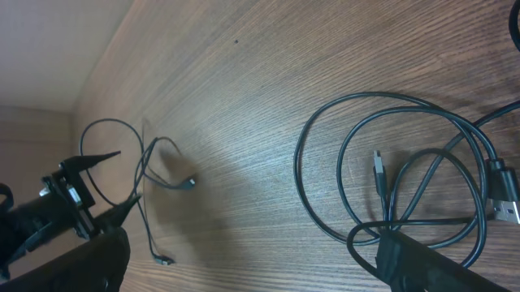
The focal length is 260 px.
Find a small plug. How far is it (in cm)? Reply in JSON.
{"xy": [504, 190], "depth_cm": 13.7}
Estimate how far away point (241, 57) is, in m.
0.300
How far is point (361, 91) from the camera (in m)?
0.205
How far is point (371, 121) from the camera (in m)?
0.199
